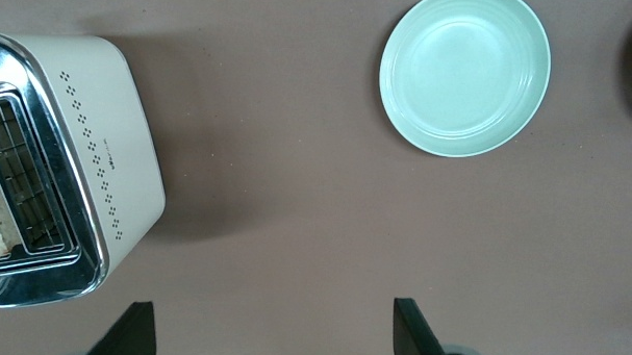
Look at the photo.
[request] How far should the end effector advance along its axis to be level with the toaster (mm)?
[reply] 185 mm
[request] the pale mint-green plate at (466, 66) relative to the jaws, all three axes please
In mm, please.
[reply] right by 208 mm / up by 142 mm / forward by 335 mm
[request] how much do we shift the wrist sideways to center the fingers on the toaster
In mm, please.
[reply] left by 196 mm
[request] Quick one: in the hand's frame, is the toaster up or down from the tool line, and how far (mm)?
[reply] up by 25 mm
